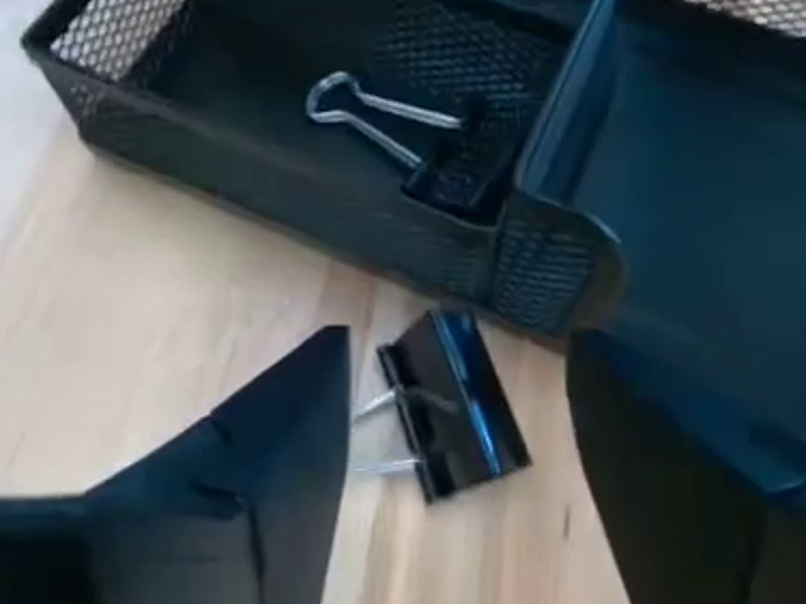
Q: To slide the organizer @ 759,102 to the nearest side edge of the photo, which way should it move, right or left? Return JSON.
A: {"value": "right"}
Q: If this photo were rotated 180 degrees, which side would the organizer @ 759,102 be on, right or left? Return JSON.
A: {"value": "left"}
